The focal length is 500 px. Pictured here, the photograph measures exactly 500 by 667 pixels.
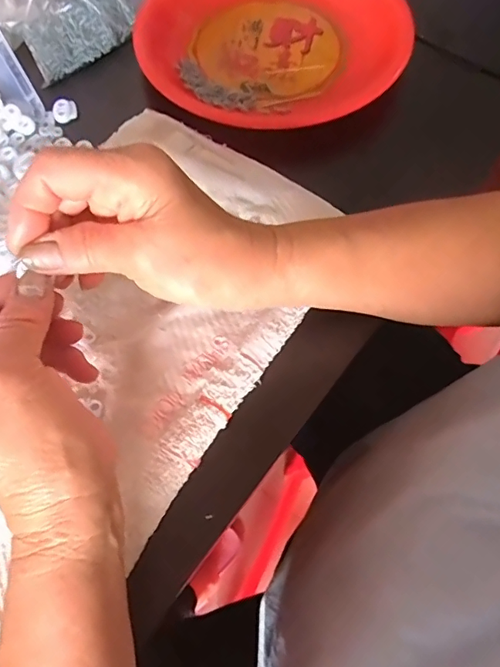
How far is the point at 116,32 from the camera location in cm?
43.6

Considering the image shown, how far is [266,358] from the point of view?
32.0 centimetres

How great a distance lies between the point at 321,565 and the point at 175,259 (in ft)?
0.731

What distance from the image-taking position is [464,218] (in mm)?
289

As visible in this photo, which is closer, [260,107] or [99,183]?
[99,183]

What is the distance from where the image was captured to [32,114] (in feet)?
1.288

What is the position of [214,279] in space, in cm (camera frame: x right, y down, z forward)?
(-1.7, -2.6, 23.9)

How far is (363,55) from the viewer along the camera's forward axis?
1.406ft

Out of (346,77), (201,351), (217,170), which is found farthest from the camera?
(346,77)

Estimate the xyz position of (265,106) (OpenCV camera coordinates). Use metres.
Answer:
(0.013, -0.189, 0.410)

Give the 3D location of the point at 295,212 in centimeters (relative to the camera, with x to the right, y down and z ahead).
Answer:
(3.3, -8.9, 36.5)

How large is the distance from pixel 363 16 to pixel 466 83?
0.356 ft

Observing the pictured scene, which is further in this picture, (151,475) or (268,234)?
(151,475)

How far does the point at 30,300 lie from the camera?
0.776 feet

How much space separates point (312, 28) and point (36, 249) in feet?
1.157

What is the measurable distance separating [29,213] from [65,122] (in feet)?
0.730

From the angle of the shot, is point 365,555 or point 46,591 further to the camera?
point 365,555

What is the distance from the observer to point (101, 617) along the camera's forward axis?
21.7 cm

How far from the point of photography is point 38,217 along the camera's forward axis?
232mm

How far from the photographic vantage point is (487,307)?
12.14 inches

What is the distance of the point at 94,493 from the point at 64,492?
14 mm

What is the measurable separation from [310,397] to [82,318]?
0.182 meters

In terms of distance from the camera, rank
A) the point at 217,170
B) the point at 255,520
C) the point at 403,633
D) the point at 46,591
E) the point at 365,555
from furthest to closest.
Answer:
the point at 255,520 > the point at 217,170 > the point at 365,555 > the point at 403,633 > the point at 46,591
